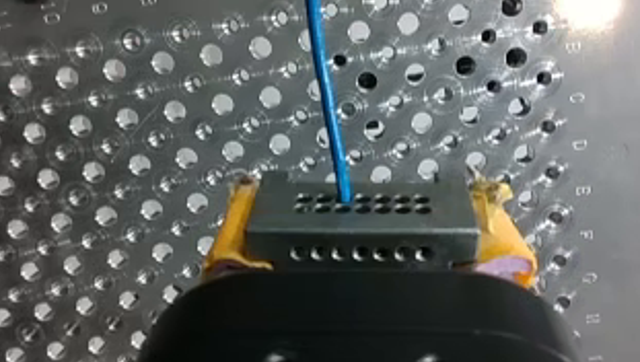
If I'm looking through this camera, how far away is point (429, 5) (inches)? About 10.2 inches
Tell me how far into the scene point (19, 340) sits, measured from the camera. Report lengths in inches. About 11.7 inches
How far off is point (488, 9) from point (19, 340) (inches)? About 10.1 inches
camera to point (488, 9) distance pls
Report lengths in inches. About 10.1 inches
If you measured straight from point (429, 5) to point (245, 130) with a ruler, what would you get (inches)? About 3.8 inches
